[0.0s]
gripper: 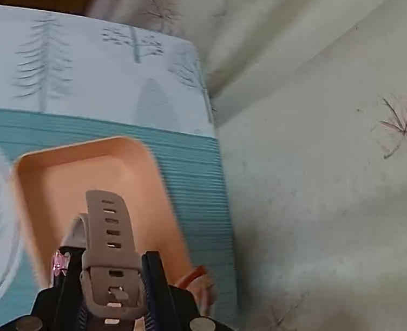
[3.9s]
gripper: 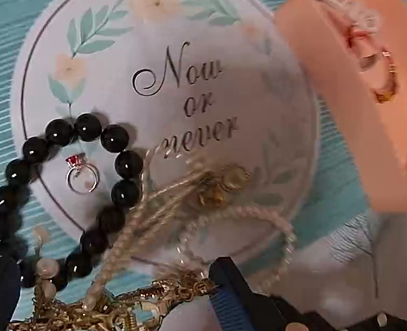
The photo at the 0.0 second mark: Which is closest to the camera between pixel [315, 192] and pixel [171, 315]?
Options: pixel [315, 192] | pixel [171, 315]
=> pixel [171, 315]
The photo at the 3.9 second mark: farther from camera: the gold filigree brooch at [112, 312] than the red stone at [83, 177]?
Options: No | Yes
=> No
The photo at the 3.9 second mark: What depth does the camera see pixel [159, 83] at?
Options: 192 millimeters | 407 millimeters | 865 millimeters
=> 192 millimeters
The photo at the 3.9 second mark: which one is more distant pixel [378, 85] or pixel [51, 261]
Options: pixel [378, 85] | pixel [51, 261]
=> pixel [378, 85]
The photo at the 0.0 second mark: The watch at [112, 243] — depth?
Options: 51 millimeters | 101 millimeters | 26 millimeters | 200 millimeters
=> 101 millimeters
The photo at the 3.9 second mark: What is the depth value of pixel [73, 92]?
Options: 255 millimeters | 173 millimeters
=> 173 millimeters
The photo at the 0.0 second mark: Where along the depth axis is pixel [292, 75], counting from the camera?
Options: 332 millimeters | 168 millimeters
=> 332 millimeters
